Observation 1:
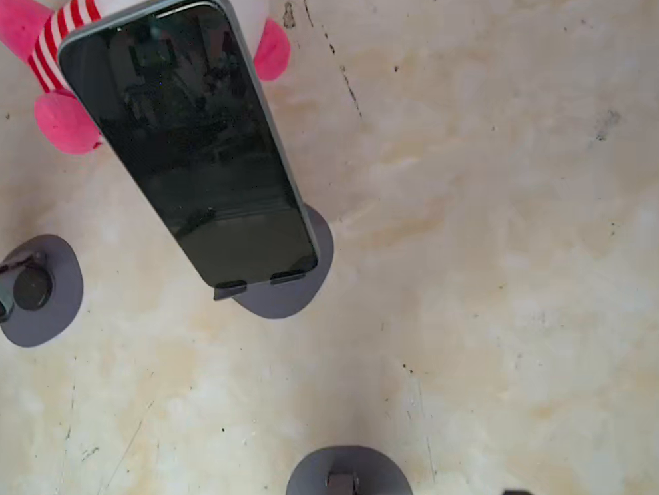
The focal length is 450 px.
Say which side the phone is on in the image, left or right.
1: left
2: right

1

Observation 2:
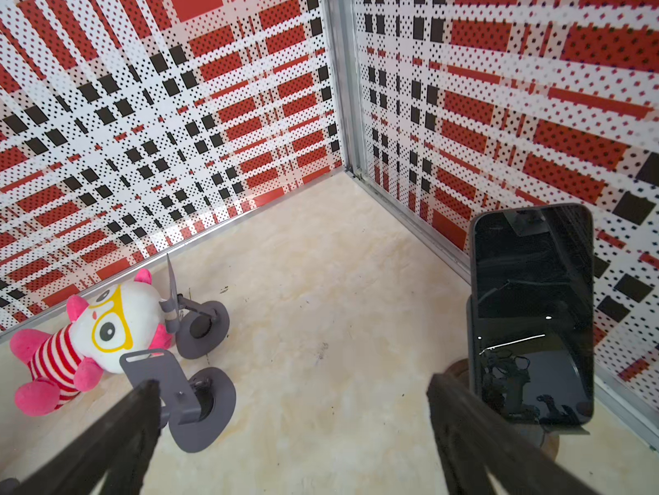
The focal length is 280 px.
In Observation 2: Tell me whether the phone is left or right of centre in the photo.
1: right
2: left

1

